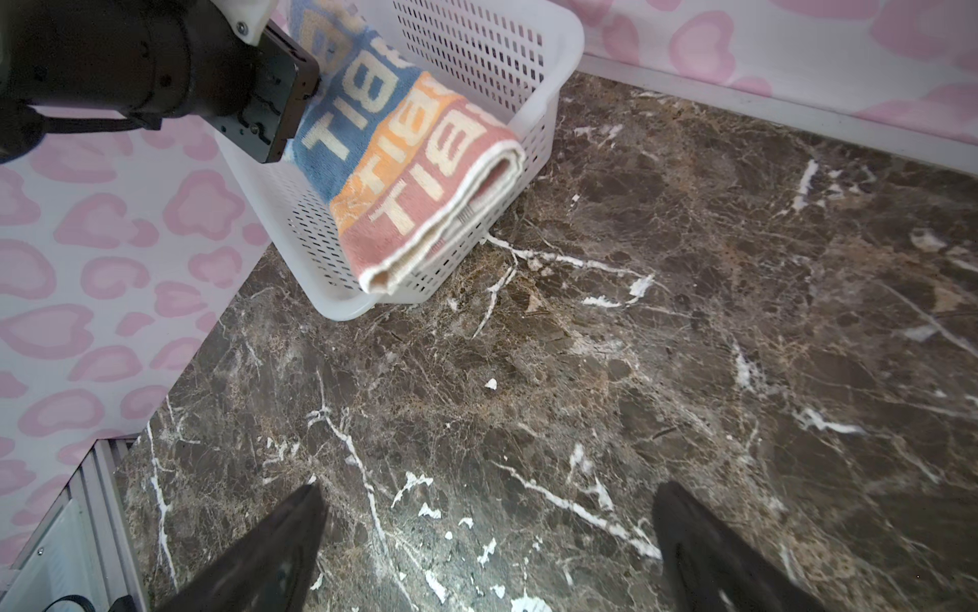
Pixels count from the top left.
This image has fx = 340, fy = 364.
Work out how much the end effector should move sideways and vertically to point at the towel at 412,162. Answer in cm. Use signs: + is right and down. -4.9, -6.4
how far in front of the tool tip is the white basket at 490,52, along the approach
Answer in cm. 31.7
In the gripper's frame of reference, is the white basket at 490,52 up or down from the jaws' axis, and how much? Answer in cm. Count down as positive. -14.2
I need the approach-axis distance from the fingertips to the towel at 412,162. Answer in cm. 19.7
